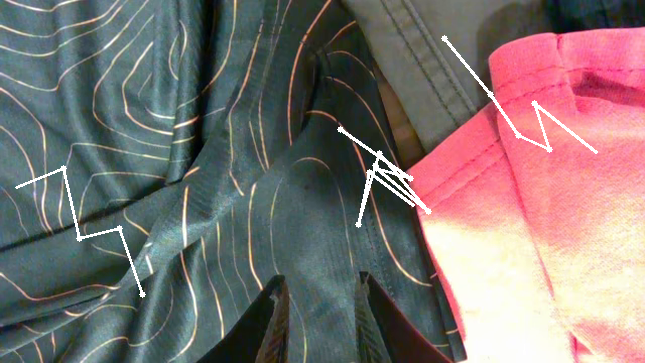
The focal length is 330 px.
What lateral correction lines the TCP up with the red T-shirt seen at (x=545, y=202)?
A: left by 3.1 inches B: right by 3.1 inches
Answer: B
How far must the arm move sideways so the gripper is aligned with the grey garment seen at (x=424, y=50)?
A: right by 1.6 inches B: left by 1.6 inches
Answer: A
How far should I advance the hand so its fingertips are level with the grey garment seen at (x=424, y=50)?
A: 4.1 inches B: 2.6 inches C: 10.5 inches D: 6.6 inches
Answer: B
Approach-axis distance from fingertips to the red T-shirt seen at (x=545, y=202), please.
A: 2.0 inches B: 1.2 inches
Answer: B
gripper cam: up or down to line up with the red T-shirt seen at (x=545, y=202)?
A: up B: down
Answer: A
